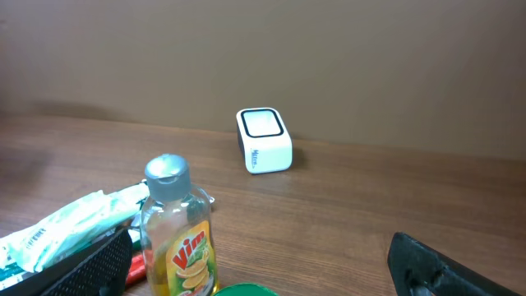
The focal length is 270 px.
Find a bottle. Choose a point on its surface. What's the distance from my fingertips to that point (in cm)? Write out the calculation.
Where the fingertips would meet: pixel (259, 245), depth ≈ 9.5 cm
Bottle: pixel (176, 230), depth ≈ 19.9 cm
Ahead = object depth − fingertip depth = 19.9 − 9.5 = 10.4 cm
Right of the fingertips ≈ -6.3 cm
Down from the fingertips ≈ 2.8 cm
Straight-line distance = √(ahead² + right² + down²) = √(10.4² + (-6.3)² + 2.8²) = 12.5 cm
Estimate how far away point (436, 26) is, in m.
0.475
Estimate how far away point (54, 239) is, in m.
0.288
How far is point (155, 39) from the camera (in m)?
0.612
